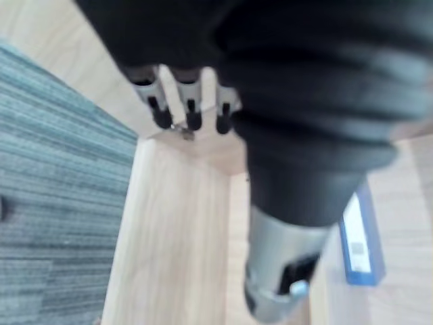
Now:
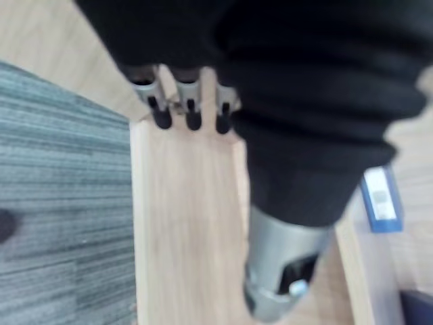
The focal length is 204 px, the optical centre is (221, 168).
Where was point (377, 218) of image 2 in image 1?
[352, 269]
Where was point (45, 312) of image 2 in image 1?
[10, 306]
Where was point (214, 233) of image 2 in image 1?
[196, 260]
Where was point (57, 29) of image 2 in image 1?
[93, 50]
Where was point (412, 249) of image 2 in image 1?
[392, 311]
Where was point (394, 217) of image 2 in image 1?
[369, 270]
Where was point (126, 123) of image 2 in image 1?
[135, 138]
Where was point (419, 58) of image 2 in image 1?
on the gripper
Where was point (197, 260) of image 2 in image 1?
[173, 285]
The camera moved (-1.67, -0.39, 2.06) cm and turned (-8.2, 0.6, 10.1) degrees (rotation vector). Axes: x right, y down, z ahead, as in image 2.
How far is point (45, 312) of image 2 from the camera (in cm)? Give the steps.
In image 1: (10, 306)
Lens distortion: too large to triangulate
Estimated depth ≈ 34.6 cm
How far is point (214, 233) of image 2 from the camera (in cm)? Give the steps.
In image 1: (196, 260)
Lens distortion: small
Without the rotation = (196, 260) rotated by (8.2, -0.6, -10.1) degrees = (208, 230)
Parallax in x = 208 - 214 = -6 px, too small to triangulate
Estimated depth ≈ 58.8 cm
